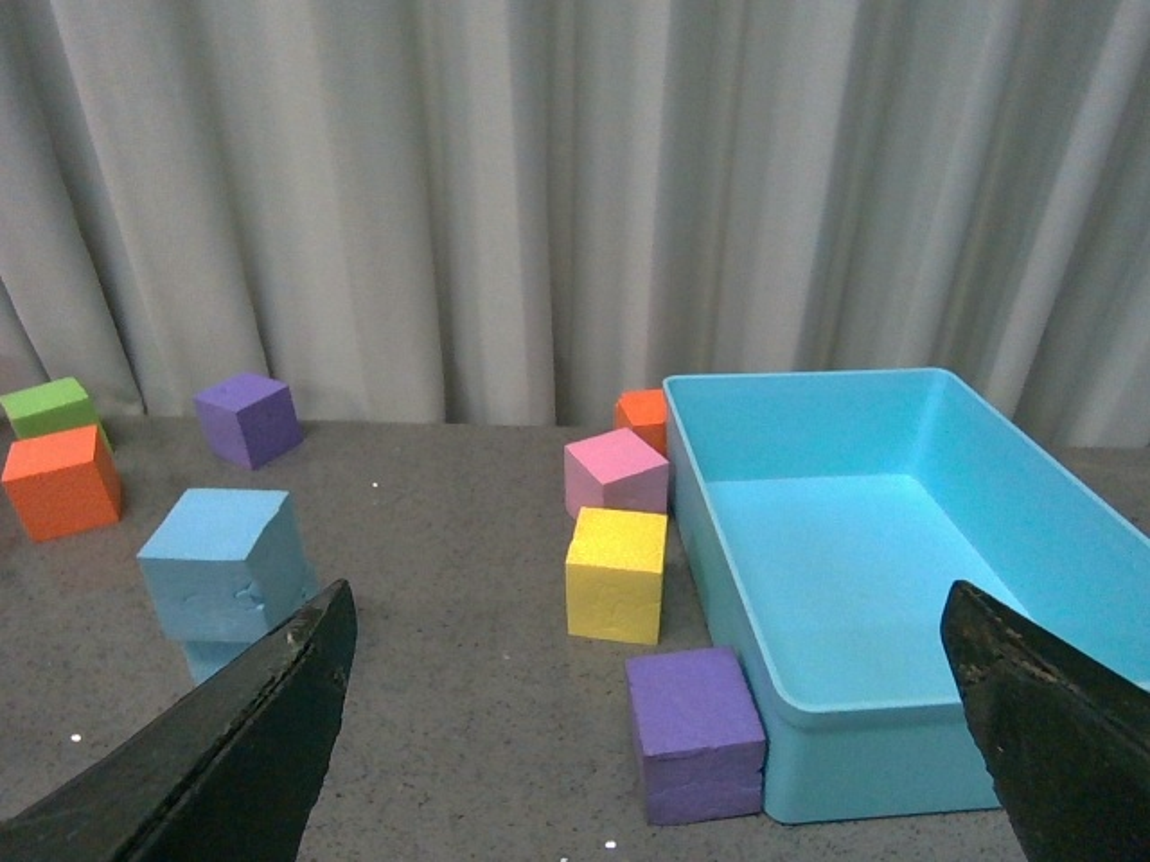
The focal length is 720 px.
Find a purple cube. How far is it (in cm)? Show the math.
Location: (698, 733)
Opposite edges: (688, 650), (710, 819)
Apparent size = sqrt((710 - 688)^2 + (819 - 650)^2) = 170 px
Actual size: about 8.3 cm
Depth = focal length * actual size / apparent size = 720 * 8.3 / 170 = 35.2 cm
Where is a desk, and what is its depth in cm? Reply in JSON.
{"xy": [448, 719], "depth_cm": 41.6}
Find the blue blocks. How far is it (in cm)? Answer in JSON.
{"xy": [225, 575], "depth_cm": 37.1}
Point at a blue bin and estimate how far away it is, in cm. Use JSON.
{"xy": [863, 557], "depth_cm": 53.2}
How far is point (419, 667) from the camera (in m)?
0.449
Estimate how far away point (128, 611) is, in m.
0.496
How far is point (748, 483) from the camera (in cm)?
62.1
